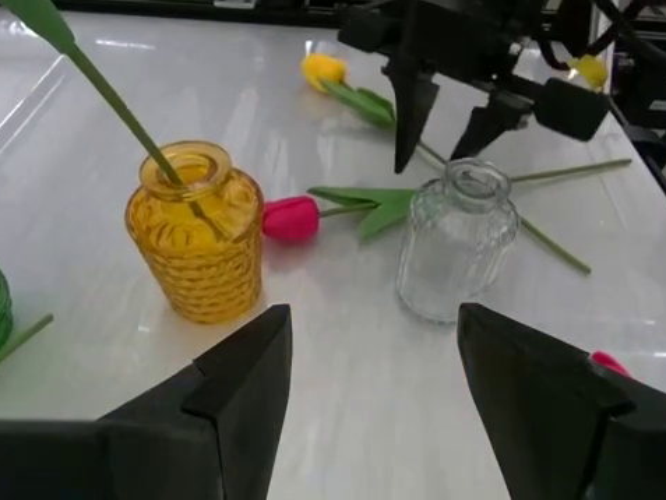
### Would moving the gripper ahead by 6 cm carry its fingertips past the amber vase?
no

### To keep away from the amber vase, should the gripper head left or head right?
right

